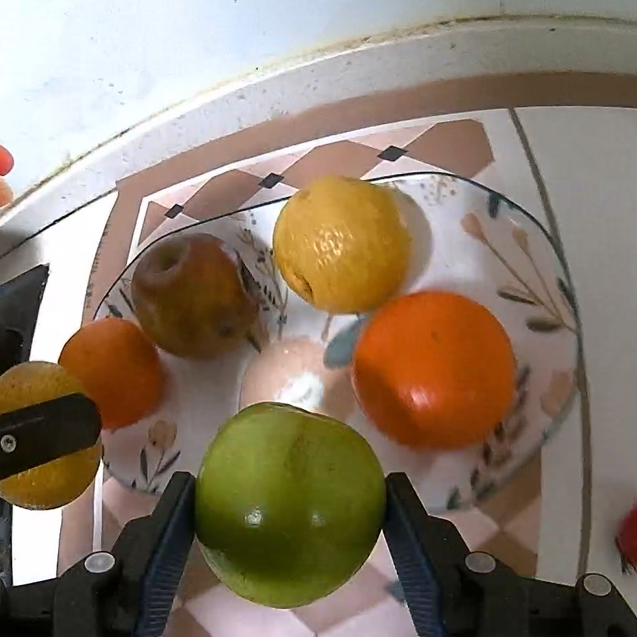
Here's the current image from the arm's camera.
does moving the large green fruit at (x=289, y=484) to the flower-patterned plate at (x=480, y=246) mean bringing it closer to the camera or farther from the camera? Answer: Farther
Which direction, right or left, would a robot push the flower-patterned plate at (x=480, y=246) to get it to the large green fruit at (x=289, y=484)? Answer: Left
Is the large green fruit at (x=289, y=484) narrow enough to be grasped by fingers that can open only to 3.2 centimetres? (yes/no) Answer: No
